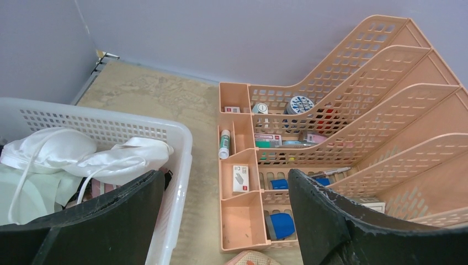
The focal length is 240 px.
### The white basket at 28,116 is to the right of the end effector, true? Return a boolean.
false

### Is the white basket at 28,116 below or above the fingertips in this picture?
above

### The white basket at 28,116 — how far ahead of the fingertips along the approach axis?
about 215 millimetres

